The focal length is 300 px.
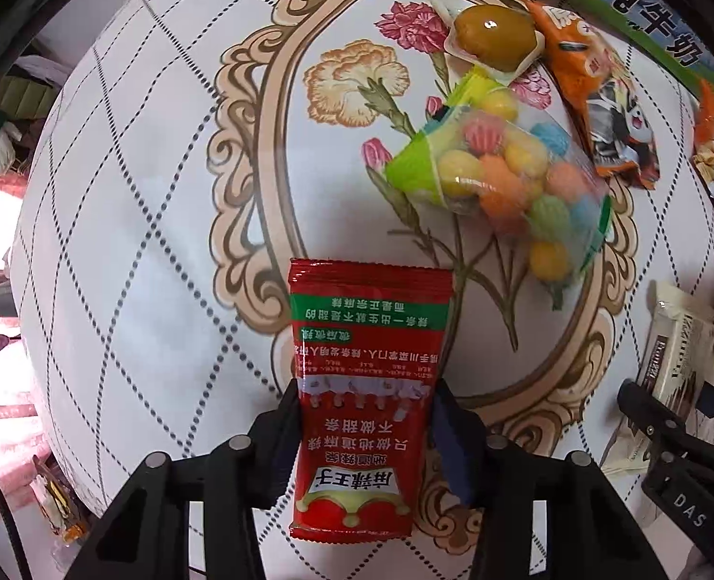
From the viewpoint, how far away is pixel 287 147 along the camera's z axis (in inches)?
4.20

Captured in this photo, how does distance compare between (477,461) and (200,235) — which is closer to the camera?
(477,461)

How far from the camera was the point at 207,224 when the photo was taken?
107 mm

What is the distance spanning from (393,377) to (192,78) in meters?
0.166

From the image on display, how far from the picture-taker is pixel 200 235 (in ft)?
0.350

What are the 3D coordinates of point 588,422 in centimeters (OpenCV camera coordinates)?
(11.6, 6.5, 10.4)

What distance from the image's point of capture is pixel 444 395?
91mm

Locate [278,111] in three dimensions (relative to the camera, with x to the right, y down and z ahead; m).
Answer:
(-0.033, -0.076, 0.107)

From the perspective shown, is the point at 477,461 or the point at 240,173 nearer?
the point at 477,461

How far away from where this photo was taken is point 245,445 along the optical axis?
65mm

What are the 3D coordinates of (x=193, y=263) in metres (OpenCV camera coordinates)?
(-0.066, -0.011, 0.107)

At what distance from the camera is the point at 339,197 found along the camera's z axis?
0.349ft

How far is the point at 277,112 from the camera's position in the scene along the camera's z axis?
0.350 feet

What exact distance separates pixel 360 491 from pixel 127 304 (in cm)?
12.8

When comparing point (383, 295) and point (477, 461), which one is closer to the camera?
point (477, 461)

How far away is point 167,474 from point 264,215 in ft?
0.303

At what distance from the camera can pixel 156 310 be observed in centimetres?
10.7

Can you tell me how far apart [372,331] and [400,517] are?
7.4cm

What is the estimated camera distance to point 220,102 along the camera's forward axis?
0.106 m
